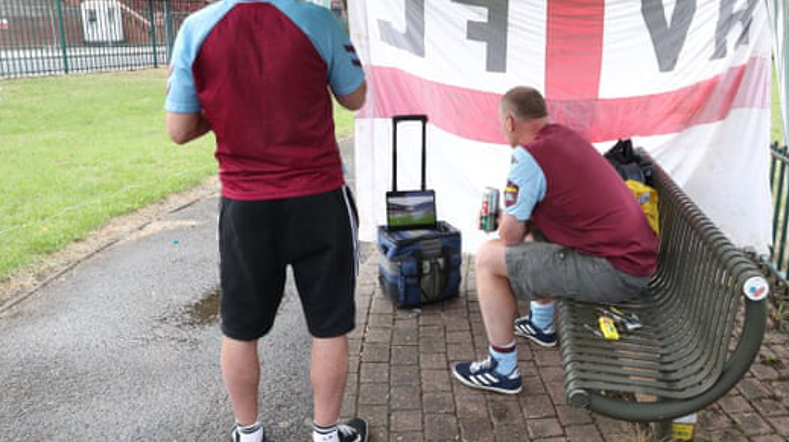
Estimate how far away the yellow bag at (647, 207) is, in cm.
364.3
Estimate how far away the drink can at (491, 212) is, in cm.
335.5
